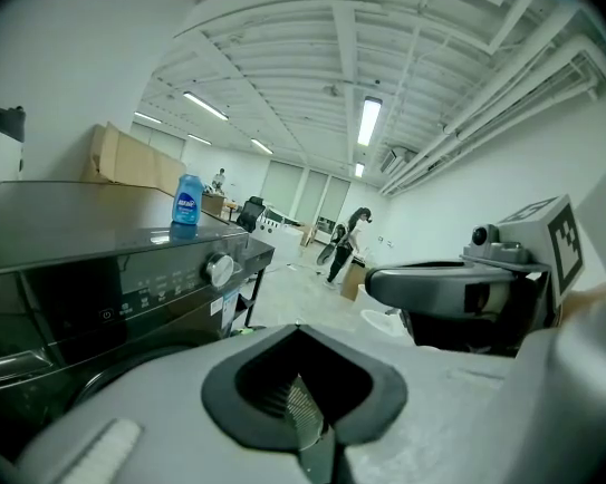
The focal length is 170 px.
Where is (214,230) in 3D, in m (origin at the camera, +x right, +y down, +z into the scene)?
(-0.172, -0.023, 0.304)

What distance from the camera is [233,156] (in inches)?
190.16

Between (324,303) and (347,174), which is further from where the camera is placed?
(347,174)

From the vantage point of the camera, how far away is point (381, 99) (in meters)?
1.334

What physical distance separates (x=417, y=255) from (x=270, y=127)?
405.1 cm

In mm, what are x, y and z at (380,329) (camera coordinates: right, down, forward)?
(730, 824, 1412)

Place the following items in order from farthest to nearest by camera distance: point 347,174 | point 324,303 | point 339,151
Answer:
point 347,174 > point 339,151 > point 324,303

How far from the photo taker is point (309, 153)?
180.62 inches

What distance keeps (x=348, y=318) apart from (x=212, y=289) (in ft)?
7.211

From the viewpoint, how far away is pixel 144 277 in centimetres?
15.7

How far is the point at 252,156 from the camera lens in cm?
482.2

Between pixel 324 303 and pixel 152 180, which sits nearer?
pixel 152 180

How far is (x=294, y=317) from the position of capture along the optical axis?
1801 mm

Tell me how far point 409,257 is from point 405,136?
6.292 ft

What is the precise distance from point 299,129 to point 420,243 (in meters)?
3.295

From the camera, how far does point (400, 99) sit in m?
1.480

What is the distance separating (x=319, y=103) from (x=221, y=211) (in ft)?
10.556

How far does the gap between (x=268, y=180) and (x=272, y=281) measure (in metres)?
3.583

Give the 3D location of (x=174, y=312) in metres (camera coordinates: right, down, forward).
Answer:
(-0.202, 0.113, 0.214)

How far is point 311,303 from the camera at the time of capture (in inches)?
86.28

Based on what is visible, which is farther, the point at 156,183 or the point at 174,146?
the point at 174,146

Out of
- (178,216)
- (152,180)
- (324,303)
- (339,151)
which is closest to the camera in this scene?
(178,216)

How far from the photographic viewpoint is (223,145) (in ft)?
15.535
